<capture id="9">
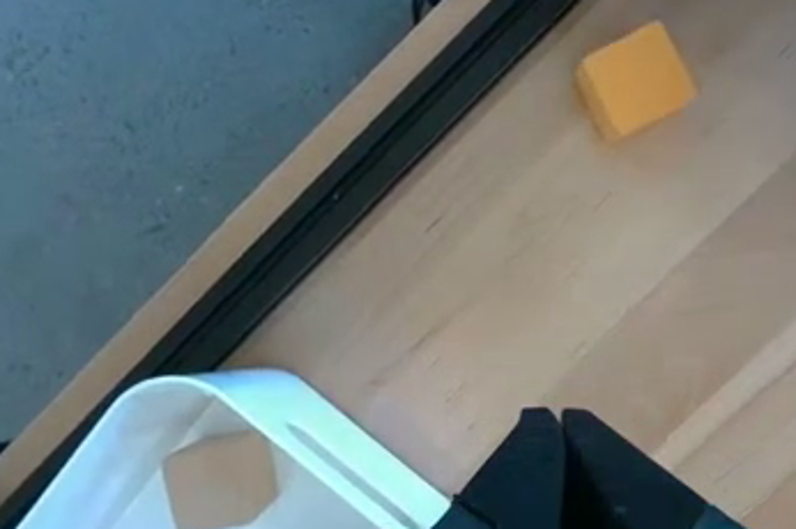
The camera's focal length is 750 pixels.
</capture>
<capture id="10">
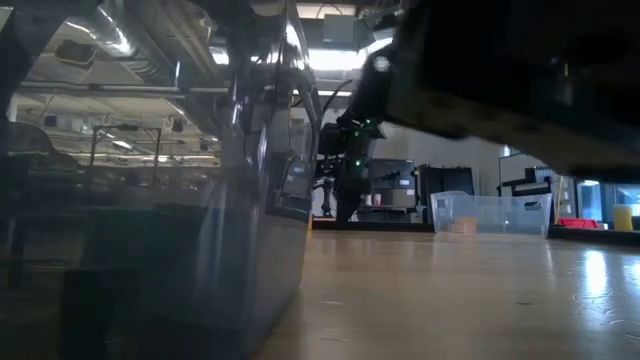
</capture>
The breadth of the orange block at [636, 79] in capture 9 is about 3.6 centimeters.
